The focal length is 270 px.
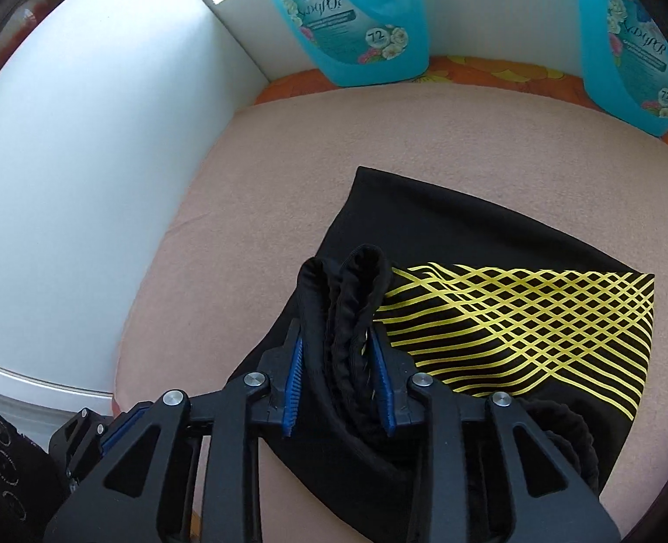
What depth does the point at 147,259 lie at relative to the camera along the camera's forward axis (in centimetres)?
31.9

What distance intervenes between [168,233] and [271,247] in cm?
19.2

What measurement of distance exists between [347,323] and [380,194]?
116mm

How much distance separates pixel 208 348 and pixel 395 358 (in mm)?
182

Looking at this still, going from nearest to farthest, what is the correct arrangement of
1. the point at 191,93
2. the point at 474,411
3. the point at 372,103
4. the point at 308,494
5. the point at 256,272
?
the point at 474,411 → the point at 308,494 → the point at 256,272 → the point at 372,103 → the point at 191,93

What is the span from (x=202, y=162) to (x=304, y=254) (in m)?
0.273

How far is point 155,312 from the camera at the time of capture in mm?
262

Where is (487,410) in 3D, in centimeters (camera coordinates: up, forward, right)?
(-4.3, 6.5, 4.7)

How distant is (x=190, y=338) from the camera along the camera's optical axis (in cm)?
22.2

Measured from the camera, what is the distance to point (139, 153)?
265 mm

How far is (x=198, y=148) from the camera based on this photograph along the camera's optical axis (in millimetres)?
343

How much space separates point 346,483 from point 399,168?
22.5cm

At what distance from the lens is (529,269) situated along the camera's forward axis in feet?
0.417

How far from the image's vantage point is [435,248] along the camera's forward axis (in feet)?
0.514

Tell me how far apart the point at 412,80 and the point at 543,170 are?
185 mm

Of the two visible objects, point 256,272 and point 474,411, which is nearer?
point 474,411

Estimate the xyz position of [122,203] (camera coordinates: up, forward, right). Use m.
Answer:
(0.087, 0.268, -0.278)

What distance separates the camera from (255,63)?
0.358 meters

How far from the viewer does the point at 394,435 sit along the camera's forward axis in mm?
64

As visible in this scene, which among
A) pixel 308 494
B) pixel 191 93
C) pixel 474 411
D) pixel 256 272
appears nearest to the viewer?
pixel 474 411

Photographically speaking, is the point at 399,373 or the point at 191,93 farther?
the point at 191,93

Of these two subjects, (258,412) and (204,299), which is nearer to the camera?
(258,412)

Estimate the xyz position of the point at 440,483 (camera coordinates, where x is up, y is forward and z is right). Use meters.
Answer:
(-0.046, 0.042, 0.023)
